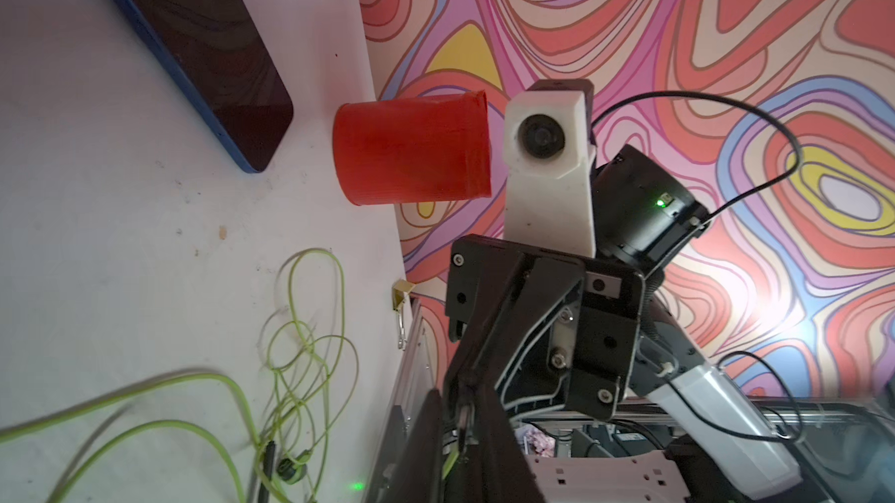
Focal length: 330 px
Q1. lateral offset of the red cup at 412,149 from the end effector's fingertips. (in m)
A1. Something like 0.045 m to the left.

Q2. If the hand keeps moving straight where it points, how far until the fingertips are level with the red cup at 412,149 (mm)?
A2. Close to 255 mm.

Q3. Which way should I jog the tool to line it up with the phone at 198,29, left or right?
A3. Left!

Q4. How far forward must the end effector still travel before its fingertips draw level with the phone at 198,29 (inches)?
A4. 5.3 in along the approach axis.

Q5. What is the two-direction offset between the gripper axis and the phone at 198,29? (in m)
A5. Move the gripper 0.135 m to the left and 0.092 m up.

